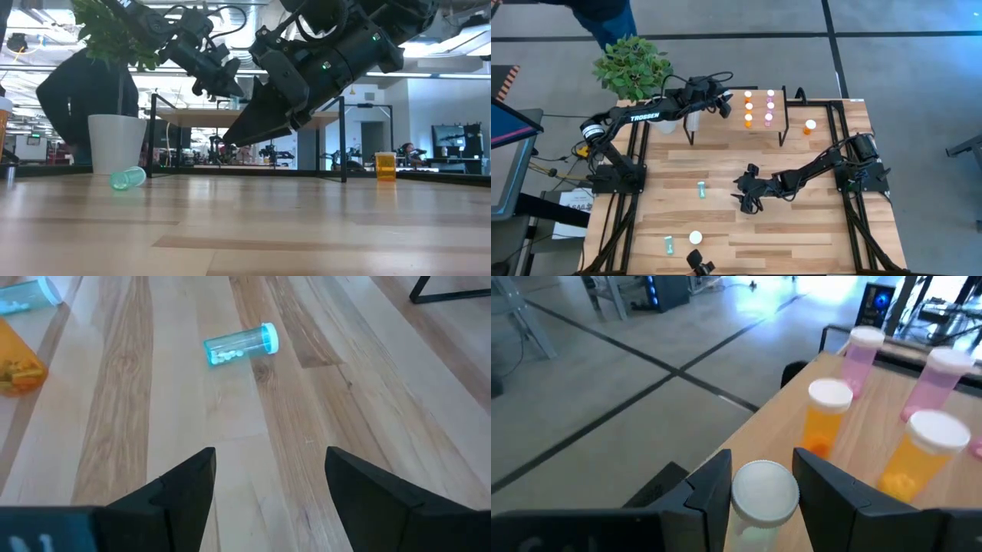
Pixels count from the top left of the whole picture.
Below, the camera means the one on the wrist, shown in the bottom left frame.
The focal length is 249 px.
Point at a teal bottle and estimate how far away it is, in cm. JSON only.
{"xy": [238, 344], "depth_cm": 21.8}
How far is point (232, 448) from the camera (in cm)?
17.7
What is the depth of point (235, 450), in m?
0.176
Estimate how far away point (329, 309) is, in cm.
27.1
